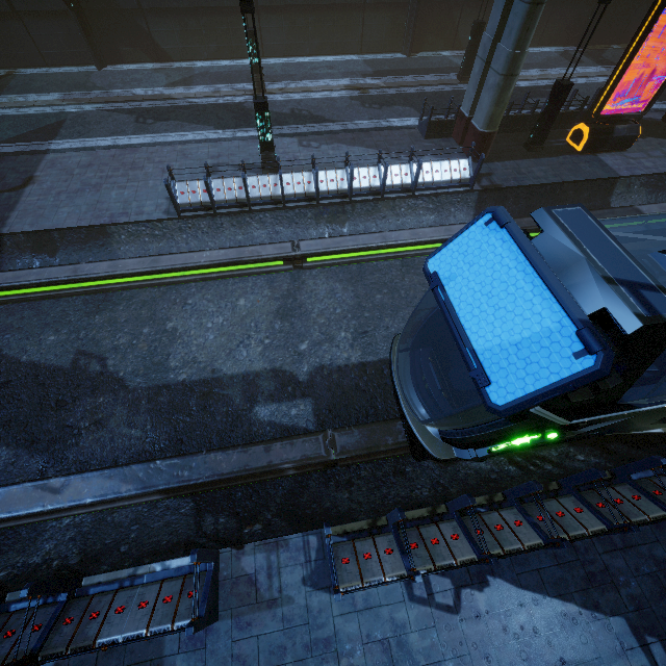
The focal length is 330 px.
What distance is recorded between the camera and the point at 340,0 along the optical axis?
18.4 m

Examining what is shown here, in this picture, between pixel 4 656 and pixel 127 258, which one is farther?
pixel 127 258

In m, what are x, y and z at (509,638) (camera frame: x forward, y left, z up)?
(5.48, -2.90, -5.03)

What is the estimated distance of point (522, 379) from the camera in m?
3.70

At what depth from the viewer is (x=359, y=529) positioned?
629cm

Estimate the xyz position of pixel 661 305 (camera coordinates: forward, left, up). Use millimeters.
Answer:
(3408, -3360, 282)

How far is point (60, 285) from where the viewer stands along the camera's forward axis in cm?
1072

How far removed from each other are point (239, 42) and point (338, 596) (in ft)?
84.6

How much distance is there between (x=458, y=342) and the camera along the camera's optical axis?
4.38 meters

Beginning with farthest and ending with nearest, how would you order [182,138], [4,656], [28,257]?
[182,138] > [28,257] > [4,656]

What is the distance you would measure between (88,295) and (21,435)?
4.58 metres

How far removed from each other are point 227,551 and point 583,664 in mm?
6120

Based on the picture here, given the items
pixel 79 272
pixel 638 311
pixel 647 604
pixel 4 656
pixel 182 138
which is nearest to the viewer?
pixel 638 311

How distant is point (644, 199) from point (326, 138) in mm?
13627

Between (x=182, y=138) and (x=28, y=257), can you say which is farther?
(x=182, y=138)

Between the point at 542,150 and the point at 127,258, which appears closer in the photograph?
the point at 127,258

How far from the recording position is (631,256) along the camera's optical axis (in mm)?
3816

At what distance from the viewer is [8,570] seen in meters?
6.36

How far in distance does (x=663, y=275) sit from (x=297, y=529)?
876 cm

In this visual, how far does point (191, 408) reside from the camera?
344 inches

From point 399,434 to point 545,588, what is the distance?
360 cm

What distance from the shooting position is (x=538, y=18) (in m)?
10.2

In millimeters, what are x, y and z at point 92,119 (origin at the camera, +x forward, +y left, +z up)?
(15320, 11083, 9839)
